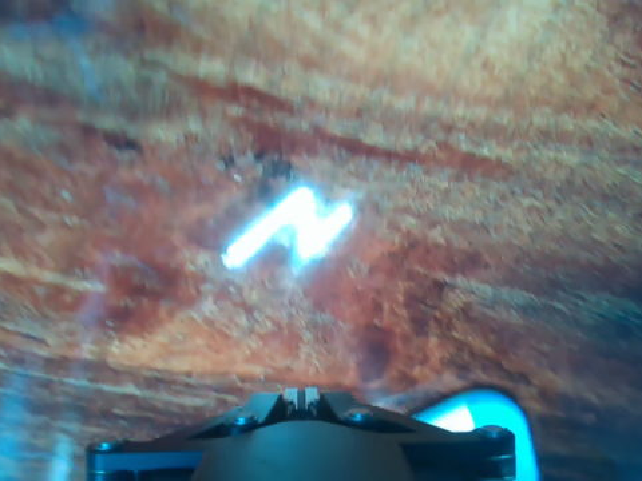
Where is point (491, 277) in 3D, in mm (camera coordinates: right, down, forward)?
(121, 26, 429)

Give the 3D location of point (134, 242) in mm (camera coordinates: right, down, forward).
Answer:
(-108, 1, 347)

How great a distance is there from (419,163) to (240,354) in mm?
171

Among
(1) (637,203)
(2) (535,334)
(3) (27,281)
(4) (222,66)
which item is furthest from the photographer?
(2) (535,334)

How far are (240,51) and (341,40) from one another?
0.184 feet

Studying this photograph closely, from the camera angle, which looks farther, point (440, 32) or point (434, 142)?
point (434, 142)

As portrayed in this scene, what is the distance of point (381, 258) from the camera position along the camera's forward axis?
398 millimetres

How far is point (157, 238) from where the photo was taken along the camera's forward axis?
1.148 feet

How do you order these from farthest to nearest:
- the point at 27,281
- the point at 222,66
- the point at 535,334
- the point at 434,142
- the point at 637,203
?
the point at 535,334 → the point at 637,203 → the point at 434,142 → the point at 27,281 → the point at 222,66

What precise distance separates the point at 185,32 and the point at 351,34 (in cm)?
8.9

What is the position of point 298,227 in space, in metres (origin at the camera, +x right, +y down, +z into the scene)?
(-0.014, -0.008, 0.372)

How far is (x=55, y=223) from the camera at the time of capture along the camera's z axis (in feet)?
1.084

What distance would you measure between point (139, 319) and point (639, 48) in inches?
13.90

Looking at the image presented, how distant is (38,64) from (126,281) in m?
0.128

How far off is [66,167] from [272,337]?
0.167m

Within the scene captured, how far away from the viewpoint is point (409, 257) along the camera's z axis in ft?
1.324

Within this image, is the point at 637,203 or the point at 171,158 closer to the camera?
the point at 171,158

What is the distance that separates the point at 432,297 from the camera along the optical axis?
1.389 feet

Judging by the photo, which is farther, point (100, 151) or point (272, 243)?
point (272, 243)

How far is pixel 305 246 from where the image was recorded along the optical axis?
0.379 meters

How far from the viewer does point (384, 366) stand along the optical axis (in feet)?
1.440

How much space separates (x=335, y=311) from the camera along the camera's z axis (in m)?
0.407

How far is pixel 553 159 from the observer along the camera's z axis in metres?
0.399
